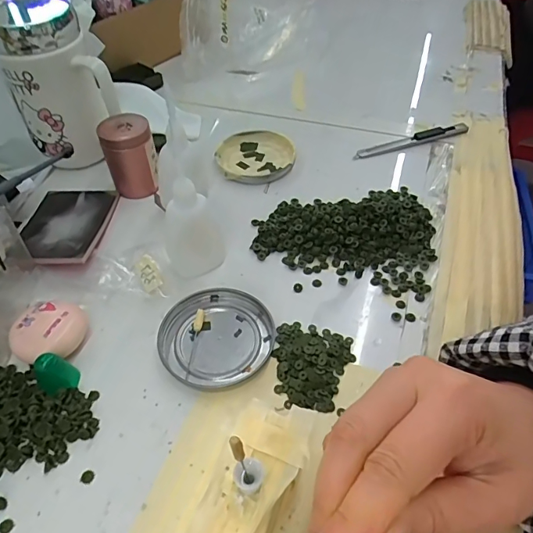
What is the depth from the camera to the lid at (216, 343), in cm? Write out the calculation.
Edges: (156, 339), (275, 339)
True size across the line of sight ≈ 8.4 cm
Apparent size = 275 - 156 = 119 px
Focal length ≈ 450 px
Distance = focal length · true size / apparent size = 450 · 8.4 / 119 = 31.8 cm
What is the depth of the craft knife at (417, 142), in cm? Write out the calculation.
Edges: (354, 156), (467, 126)
True size across the line of sight ≈ 12.4 cm
Apparent size = √((467 - 354)² + (156 - 126)²) = 117 px
Distance = focal length · true size / apparent size = 450 · 12.4 / 117 = 47.7 cm
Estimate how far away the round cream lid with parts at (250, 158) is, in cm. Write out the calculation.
Edges: (214, 156), (295, 156)
True size across the line of sight ≈ 8.2 cm
Apparent size = 295 - 214 = 81 px
Distance = focal length · true size / apparent size = 450 · 8.2 / 81 = 45.6 cm
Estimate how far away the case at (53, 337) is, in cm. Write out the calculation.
Edges: (8, 332), (87, 331)
True size across the line of sight ≈ 5.4 cm
Apparent size = √((87 - 8)² + (332 - 331)²) = 79 px
Distance = focal length · true size / apparent size = 450 · 5.4 / 79 = 30.8 cm
